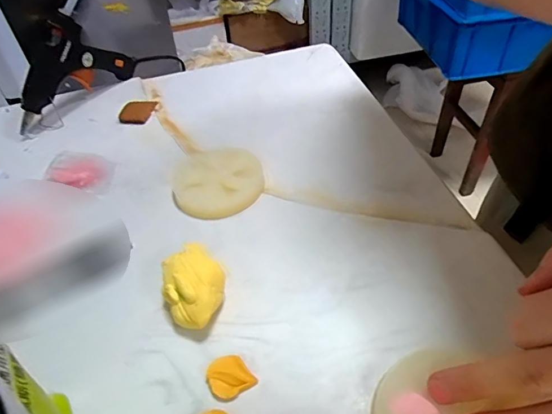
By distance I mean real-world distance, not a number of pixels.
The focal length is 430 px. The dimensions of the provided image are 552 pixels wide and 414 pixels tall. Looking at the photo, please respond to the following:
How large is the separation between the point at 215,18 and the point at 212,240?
146.3 centimetres

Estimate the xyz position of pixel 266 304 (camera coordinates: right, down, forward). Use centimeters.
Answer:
(-0.6, 6.8, 29.6)

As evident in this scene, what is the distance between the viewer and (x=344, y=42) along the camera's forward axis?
1711 mm

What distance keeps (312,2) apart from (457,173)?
83.3 cm

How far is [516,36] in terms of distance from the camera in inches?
41.32

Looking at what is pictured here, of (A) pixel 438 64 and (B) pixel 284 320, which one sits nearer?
(B) pixel 284 320

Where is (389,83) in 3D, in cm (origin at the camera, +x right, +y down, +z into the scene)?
(49.0, -53.4, 184.7)

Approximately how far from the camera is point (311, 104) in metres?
0.447

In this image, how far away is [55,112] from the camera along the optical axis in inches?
18.20

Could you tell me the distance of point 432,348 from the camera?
0.257 metres

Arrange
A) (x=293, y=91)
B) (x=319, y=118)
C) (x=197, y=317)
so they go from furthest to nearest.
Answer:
(x=293, y=91) → (x=319, y=118) → (x=197, y=317)

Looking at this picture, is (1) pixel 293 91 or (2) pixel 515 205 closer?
(1) pixel 293 91

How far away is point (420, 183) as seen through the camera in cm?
36.2

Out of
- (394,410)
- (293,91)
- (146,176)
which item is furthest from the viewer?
(293,91)

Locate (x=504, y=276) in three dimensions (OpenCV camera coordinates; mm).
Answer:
(153, 46, 285)

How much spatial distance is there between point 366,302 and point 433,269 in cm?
5.5

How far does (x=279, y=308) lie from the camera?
0.959 feet

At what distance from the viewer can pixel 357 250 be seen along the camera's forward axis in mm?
320

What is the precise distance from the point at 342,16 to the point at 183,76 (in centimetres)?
131.6

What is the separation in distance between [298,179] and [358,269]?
0.340 feet

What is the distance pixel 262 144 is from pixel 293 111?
6.2 centimetres

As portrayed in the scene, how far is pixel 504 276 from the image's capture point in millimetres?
285

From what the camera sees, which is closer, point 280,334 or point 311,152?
point 280,334
